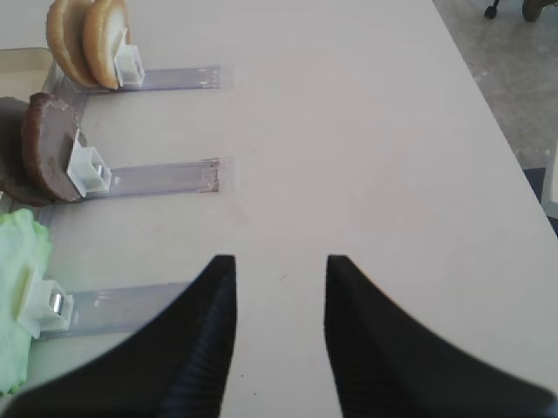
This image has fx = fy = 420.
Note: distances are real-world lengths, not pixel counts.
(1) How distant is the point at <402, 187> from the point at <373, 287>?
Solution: ~32.1 centimetres.
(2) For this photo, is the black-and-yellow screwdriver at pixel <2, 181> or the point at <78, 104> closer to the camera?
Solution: No black-and-yellow screwdriver visible.
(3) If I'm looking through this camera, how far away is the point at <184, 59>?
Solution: ~51.9 centimetres.
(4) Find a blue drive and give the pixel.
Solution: Not in this picture.
